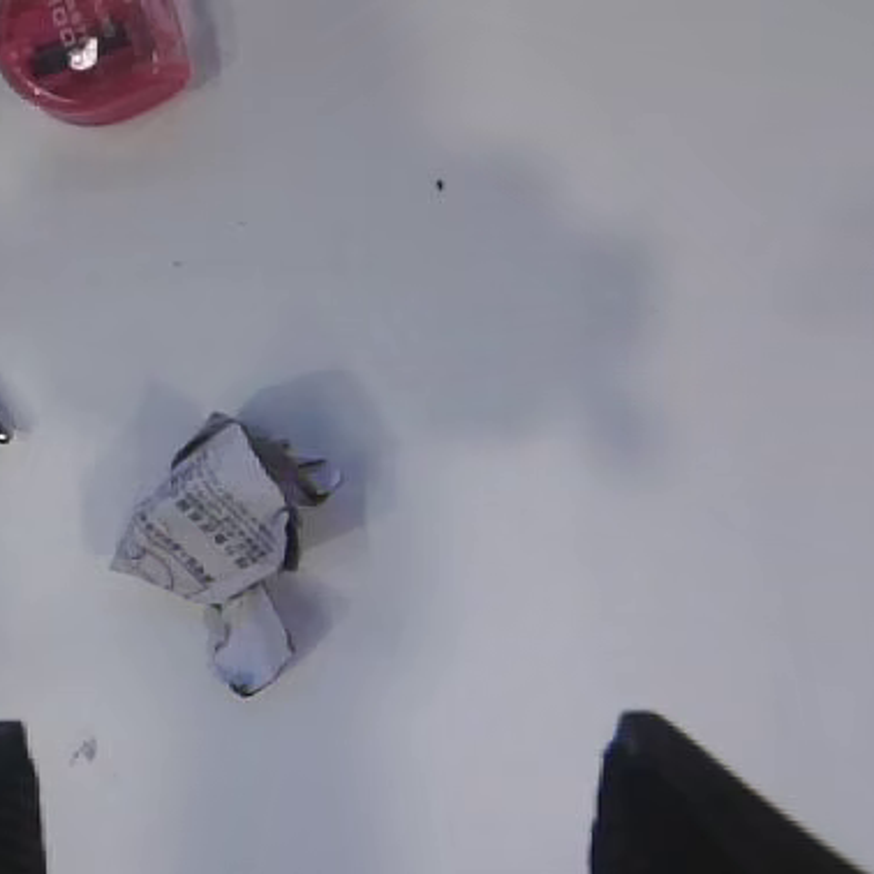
Only counting the approach direction, the white printed paper wad at column 216, row 542 is forward of the fingertip plane by 13.3 centimeters.
The side offset from the fingertips to the white printed paper wad at column 216, row 542 works out to 1.9 centimeters left.
